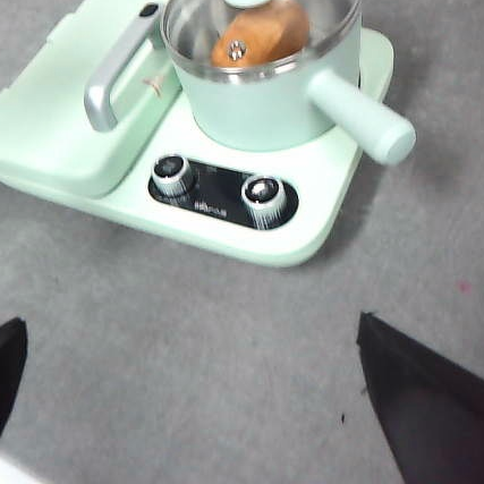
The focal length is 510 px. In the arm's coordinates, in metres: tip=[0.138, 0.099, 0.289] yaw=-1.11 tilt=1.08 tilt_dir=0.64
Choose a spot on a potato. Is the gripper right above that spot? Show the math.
Potato: pixel (264, 33)
Where the gripper would land: below the image
Gap right in the image ≈ 0.019 m
Gap up in the image ≈ 0.299 m
Image right, in the arm's axes = (cos(yaw), sin(yaw)) = (cos(-1.11), sin(-1.11)) = (0.445, -0.896)
Image up, in the arm's axes = (-sin(yaw), cos(yaw)) = (0.896, 0.445)
Move = gap right × image right + gap up × image up = 0.019 × (0.445, -0.896) + 0.299 × (0.896, 0.445) = (0.276, 0.116) m
Goal = tip + move = (0.138, 0.099) + (0.276, 0.116) = (0.414, 0.215) m
Length of the move = √(0.276² + 0.116²) = 0.299 m
Lined up (within 0.02 m)? 0.299 ≥ 0.02, so no
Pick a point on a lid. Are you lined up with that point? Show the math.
Lid: pixel (262, 1)
Where the gripper would land: below the image
Gap right in the image ≈ 0.022 m
Gap up in the image ≈ 0.305 m
Image right, in the arm's axes = (cos(yaw), sin(yaw)) = (cos(-1.11), sin(-1.11)) = (0.445, -0.896)
Image up, in the arm's axes = (-sin(yaw), cos(yaw)) = (0.896, 0.445)
Move = gap right × image right + gap up × image up = 0.022 × (0.445, -0.896) + 0.305 × (0.896, 0.445) = (0.283, 0.116) m
Goal = tip + move = (0.138, 0.099) + (0.283, 0.116) = (0.421, 0.215) m
Length of the move = √(0.283² + 0.116²) = 0.306 m
Lined up (within 0.02 m)? 0.306 ≥ 0.02, so no
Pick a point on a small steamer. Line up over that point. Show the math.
Small steamer: pixel (273, 98)
Where the gripper would land: below the image
Gap right in the image ≈ 0.016 m
Gap up in the image ≈ 0.251 m
Image right, in the arm's axes = (cos(yaw), sin(yaw)) = (cos(-1.11), sin(-1.11)) = (0.445, -0.896)
Image up, in the arm's axes = (-sin(yaw), cos(yaw)) = (0.896, 0.445)
Move = gap right × image right + gap up × image up = 0.016 × (0.445, -0.896) + 0.251 × (0.896, 0.445) = (0.232, 0.097) m
Goal = tip + move = (0.138, 0.099) + (0.232, 0.097) = (0.370, 0.196) m
Length of the move = √(0.232² + 0.097²) = 0.251 m
Lined up before moving (within 0.02 m)? 0.251 ≥ 0.02, so no
